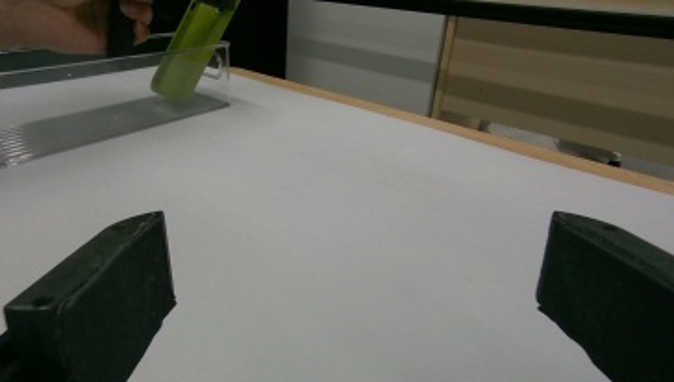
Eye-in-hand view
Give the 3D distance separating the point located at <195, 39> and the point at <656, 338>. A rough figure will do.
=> 494mm
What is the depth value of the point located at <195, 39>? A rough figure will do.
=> 463mm
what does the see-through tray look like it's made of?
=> clear plastic
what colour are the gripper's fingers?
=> black
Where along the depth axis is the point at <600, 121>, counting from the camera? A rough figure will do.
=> 1298mm
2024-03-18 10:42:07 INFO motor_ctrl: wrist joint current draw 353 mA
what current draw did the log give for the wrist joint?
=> 353 mA
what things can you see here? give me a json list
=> ["white tabletop", "clear tray", "green object", "hand", "two gripper fingers"]
